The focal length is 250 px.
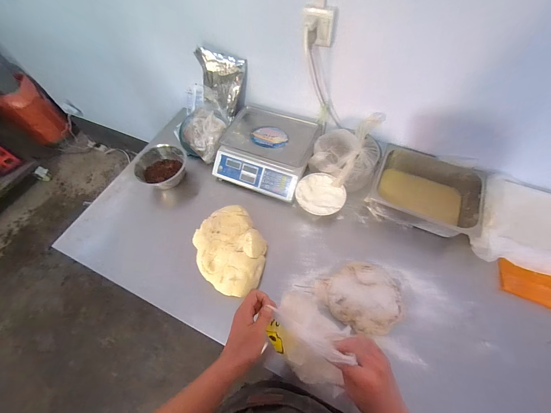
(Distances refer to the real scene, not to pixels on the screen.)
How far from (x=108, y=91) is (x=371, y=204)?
1977 mm

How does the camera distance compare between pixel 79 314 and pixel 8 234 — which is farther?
pixel 8 234

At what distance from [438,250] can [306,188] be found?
1.546 feet

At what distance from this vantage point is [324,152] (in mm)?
861

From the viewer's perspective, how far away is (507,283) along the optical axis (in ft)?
2.425

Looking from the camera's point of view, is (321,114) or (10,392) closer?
(321,114)

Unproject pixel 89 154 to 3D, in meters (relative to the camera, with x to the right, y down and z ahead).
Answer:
(-1.643, -0.458, 2.207)

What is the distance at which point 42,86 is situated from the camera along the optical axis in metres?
1.790

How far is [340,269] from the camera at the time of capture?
30.54 inches

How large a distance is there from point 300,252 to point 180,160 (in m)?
0.615

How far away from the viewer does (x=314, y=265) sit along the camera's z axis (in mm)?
802

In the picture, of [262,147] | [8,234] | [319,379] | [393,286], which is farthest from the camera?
[8,234]

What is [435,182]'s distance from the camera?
926mm

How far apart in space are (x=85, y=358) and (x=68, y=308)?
15.52 inches

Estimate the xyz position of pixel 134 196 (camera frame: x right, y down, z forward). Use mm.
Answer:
(-565, -41, 1003)

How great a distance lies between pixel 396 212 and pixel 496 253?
0.929 feet

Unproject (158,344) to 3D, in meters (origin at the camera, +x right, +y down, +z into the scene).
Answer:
(-0.659, 0.779, 1.408)

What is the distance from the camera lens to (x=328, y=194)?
2.867 feet

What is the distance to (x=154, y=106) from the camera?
1.887 m

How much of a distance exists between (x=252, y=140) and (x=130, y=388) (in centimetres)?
143.6

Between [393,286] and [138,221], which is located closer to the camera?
[393,286]

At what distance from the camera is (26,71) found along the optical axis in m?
1.777

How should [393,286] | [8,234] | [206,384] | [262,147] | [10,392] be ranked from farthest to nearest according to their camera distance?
[8,234]
[10,392]
[262,147]
[393,286]
[206,384]
